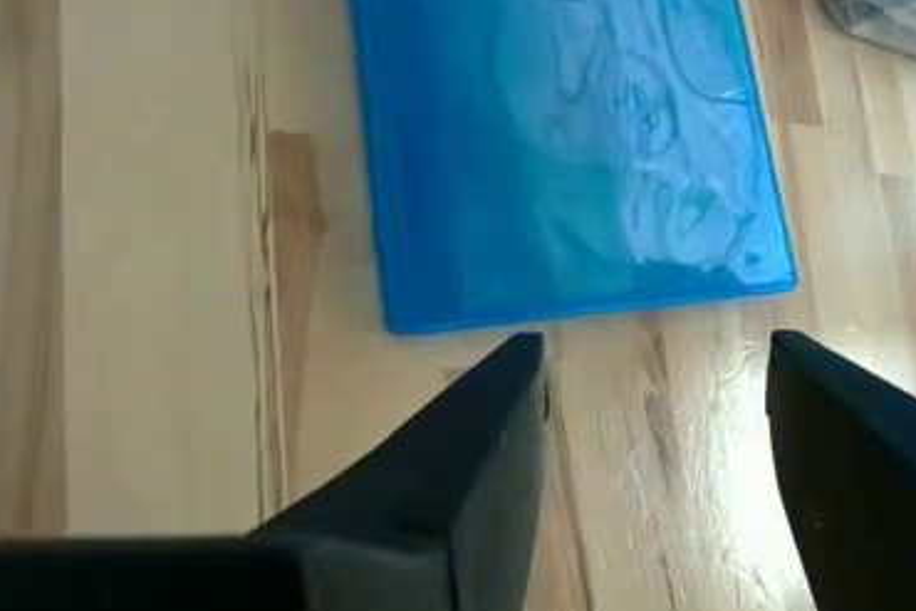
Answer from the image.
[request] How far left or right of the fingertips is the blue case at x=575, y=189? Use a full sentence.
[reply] I need to move sideways to line up with the blue case at x=575, y=189, and the move is 1.0 cm left.
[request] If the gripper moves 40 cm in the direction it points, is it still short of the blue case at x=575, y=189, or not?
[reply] No.
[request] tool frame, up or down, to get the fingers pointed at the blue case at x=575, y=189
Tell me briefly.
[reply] Move the gripper down.
